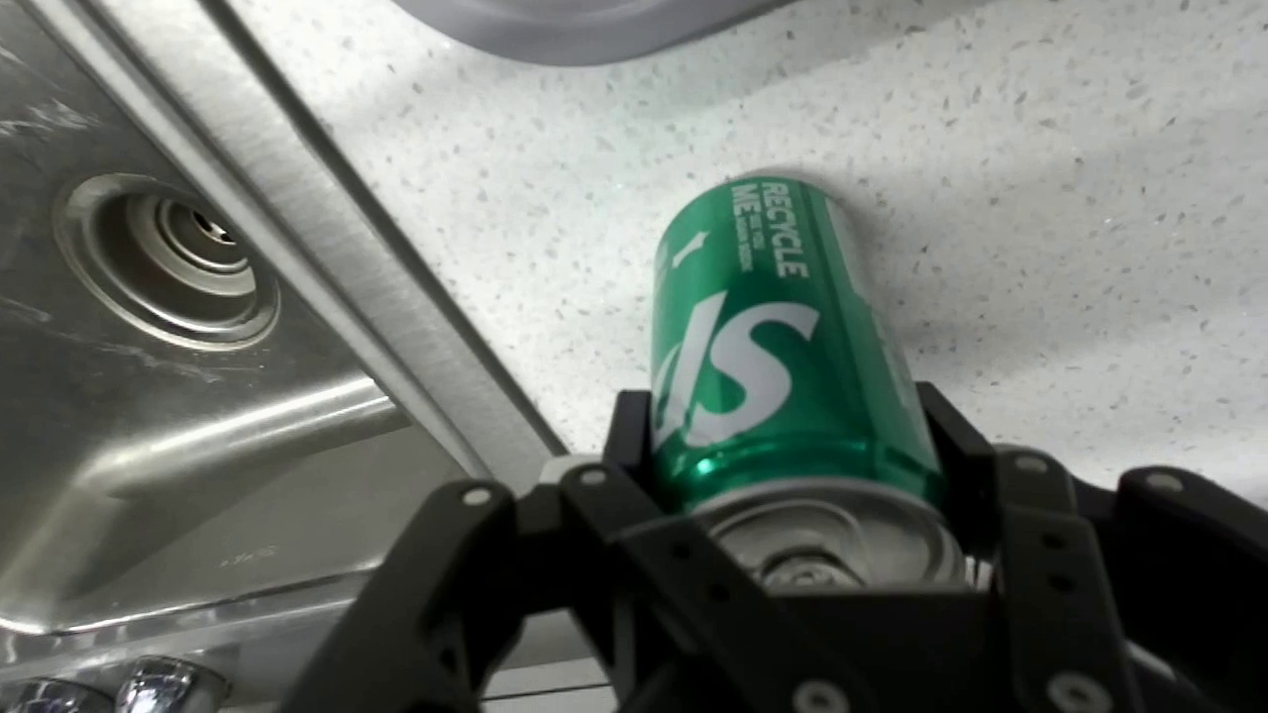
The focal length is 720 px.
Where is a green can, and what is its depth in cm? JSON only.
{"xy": [786, 414], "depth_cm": 12.9}
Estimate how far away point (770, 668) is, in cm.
7.3
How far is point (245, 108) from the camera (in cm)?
19.0
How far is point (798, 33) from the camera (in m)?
0.169
